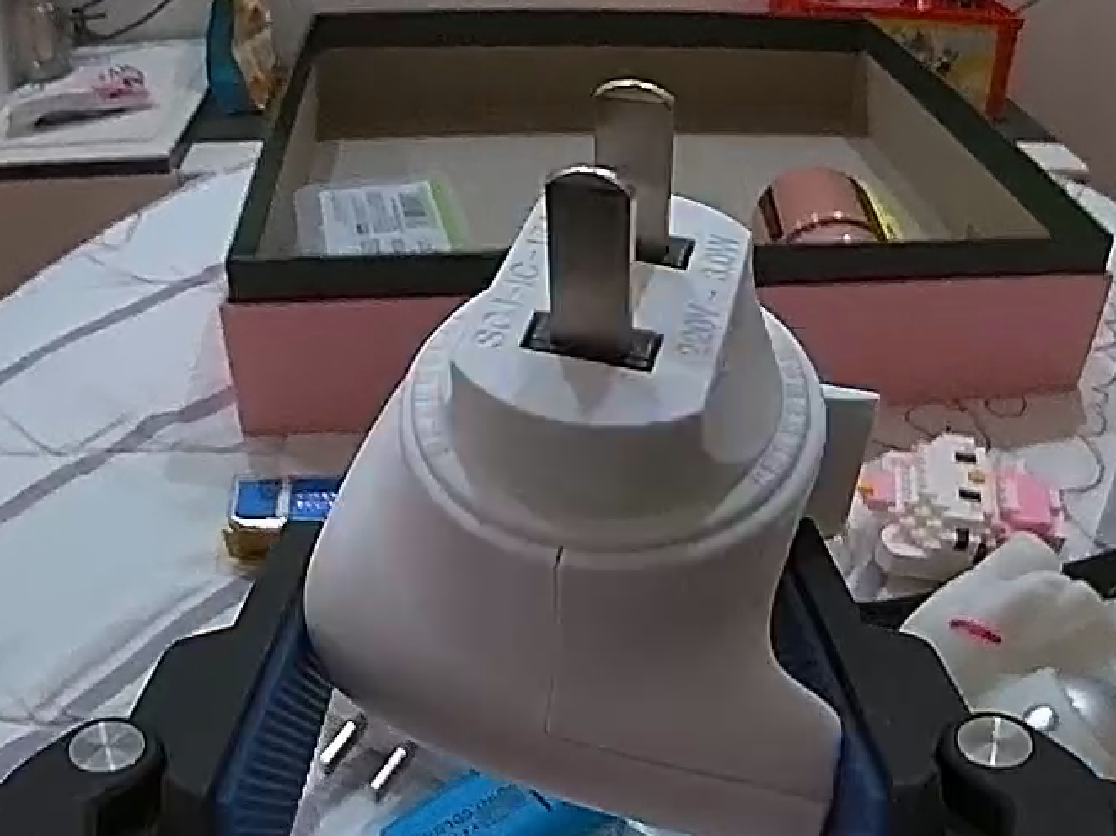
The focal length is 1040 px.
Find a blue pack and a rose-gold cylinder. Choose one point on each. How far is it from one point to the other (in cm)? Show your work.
Blue pack: at (472, 830), depth ≈ 17.9 cm
Rose-gold cylinder: at (818, 206), depth ≈ 33.8 cm
Gap across the image ≈ 16.7 cm
Depth gap = 33.8 - 17.9 = 15.9 cm
Straight-line distance = √(gap across the image² + depth gap²) = √(16.7² + 15.9²) = 23.1 cm
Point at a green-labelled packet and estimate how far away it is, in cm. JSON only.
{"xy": [380, 218], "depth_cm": 34.2}
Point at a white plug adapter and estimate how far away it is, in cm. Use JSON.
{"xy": [582, 484], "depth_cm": 8.4}
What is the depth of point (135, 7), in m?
1.381
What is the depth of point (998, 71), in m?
1.331
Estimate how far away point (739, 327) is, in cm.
9.5
